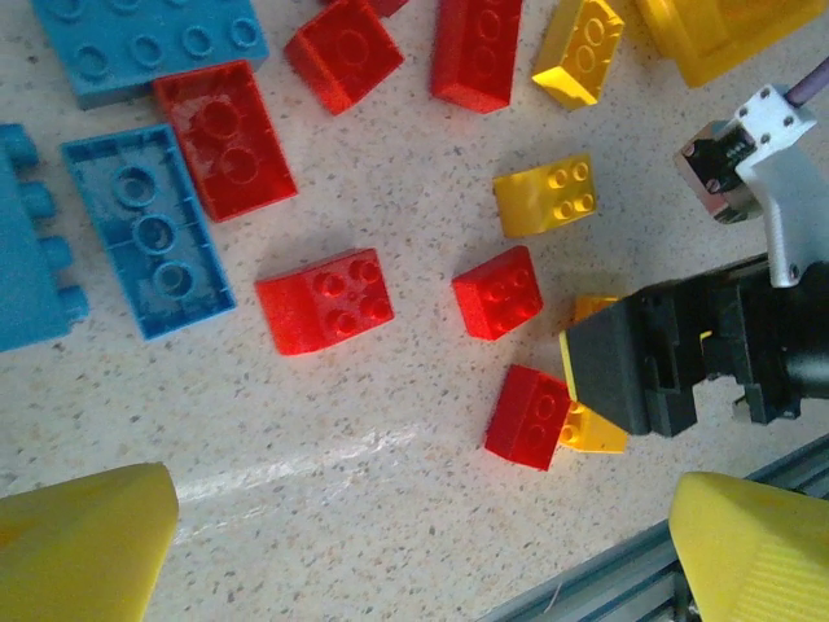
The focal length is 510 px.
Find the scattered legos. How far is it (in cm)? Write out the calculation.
Location: (324, 299)
Endpoints: (267, 322), (385, 285)
Apparent size = sqrt((385 - 267)**2 + (322 - 285)**2) = 124 px
Real size ~ 5.0 cm
Depth = focal length * real size / apparent size = 510 * 5.0 / 124 = 20.6 cm
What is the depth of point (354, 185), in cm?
21.9
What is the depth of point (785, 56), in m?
0.395
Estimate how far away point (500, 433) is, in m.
0.264
